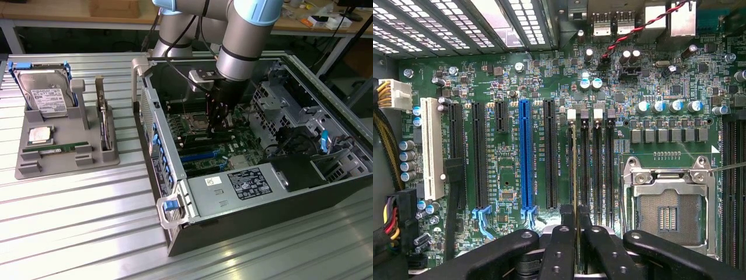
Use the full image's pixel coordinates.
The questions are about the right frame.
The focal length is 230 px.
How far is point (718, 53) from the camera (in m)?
0.185
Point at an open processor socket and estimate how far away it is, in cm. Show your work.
Pixel: (667, 210)
Edges: (625, 207), (715, 206)
Apparent span = √((715 - 625)² + (207 - 206)²) = 90 px
True span ≈ 7.3 cm
Depth = focal length × true span / apparent span = 230 × 7.3 / 90 = 18.7 cm
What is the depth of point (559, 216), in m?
0.198
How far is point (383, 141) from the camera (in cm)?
19.3
